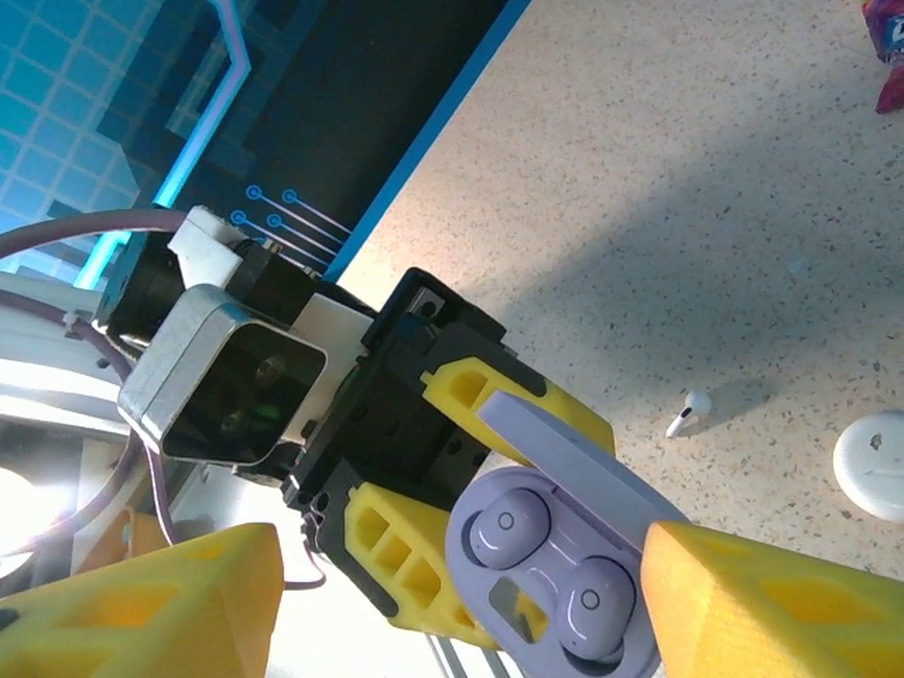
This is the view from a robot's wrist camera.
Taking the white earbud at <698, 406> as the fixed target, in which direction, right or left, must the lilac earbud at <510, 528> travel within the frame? right
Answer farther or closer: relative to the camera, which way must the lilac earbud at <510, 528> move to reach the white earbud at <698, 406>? farther
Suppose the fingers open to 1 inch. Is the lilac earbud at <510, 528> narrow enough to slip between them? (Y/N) Y
